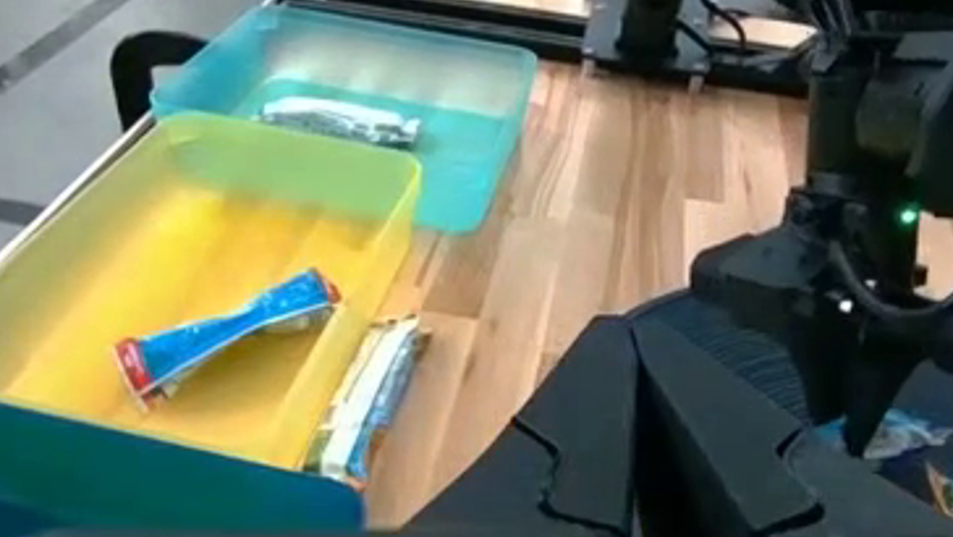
How far in front of the tool tip does the blue wrapper @ (158, 357) sit along the gripper's axis, ignoring sideways offset (cm)? Answer in a sentence.
Answer: Measured along the approach axis, the fingertips are short of the blue wrapper @ (158, 357) by 32.2 centimeters.
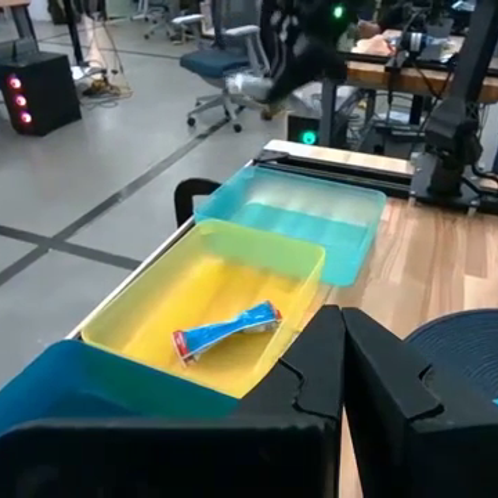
How far in front of the tool tip does the blue wrapper @ (257, 320) sit along the gripper's axis, ignoring sideways offset (cm)? Answer in a sentence.
Answer: Measured along the approach axis, the fingertips are short of the blue wrapper @ (257, 320) by 38.1 centimeters.
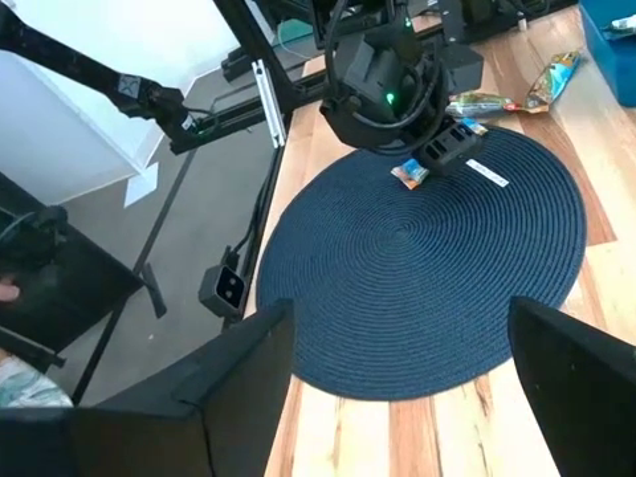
How far in front of the tool tip does the white label @ (497, 179) sit along the gripper's axis, ignoring sideways offset (cm)? Answer in a sentence.
Answer: Measured along the approach axis, the fingertips are short of the white label @ (497, 179) by 37.5 centimeters.
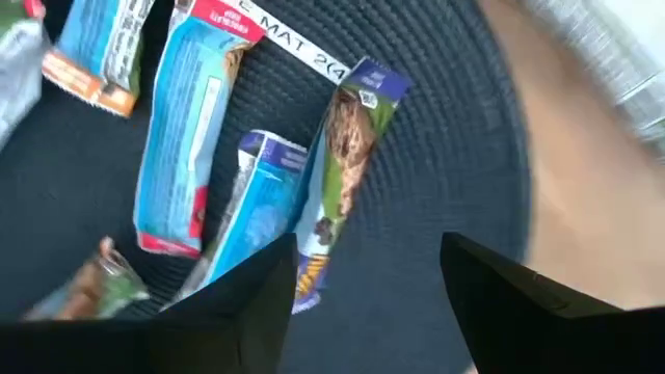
How far in front of the tool tip does the white strip @ (213, 87) sit along the gripper's axis, ignoring sideways offset (cm)? Answer in a sentence.
Answer: Measured along the approach axis, the fingertips are short of the white strip @ (213, 87) by 6.0 centimeters.
